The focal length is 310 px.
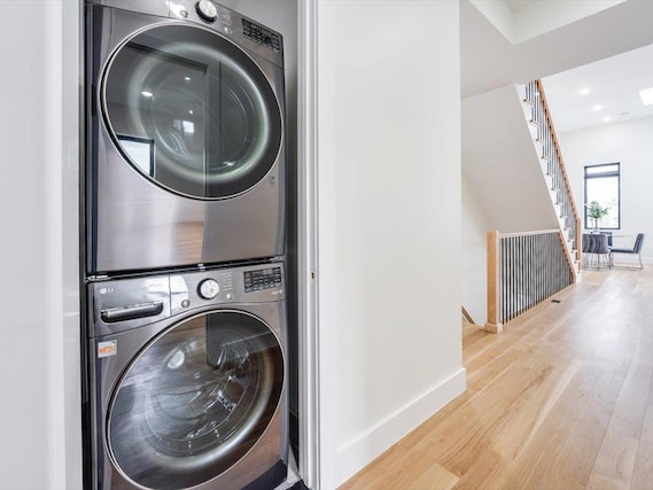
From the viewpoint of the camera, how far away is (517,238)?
3.53 meters

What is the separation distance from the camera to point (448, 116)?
5.92ft

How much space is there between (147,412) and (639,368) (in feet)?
9.93

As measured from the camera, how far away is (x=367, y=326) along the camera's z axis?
53.7 inches

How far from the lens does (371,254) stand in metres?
1.37

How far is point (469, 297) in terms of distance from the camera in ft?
16.4

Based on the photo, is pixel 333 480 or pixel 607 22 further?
pixel 607 22

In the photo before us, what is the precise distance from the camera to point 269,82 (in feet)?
3.60

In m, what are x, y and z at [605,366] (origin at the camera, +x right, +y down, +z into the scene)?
(2.00, 0.87, 2.20)

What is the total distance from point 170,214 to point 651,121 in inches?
413

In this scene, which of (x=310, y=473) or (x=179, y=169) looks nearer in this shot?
(x=179, y=169)

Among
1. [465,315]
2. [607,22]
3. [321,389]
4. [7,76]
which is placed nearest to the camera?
[7,76]

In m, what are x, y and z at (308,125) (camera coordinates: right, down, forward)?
(-0.07, -0.44, 1.15)

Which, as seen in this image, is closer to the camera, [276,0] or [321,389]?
[321,389]

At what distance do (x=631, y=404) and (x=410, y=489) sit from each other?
1496 mm

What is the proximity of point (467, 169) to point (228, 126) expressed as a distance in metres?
4.33

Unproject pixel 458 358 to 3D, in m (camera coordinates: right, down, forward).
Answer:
(0.80, 0.69, 1.89)

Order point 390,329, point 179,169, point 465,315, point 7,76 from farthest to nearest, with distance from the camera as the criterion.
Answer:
point 465,315, point 390,329, point 179,169, point 7,76

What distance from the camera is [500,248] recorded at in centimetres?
318

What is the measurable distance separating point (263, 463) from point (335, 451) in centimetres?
29

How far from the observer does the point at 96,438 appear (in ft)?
2.54

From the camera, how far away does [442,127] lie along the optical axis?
177 centimetres

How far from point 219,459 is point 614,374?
255cm
